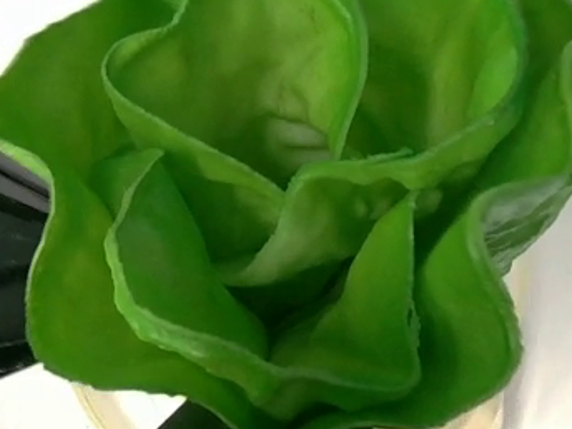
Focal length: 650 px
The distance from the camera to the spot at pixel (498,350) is 73 mm.
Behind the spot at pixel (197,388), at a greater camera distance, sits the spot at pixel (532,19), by 22 mm.
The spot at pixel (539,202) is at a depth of 87 mm.
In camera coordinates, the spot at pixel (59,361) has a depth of 81 mm.
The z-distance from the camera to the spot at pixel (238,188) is 95 mm.
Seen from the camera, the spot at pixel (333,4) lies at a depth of 97 mm.
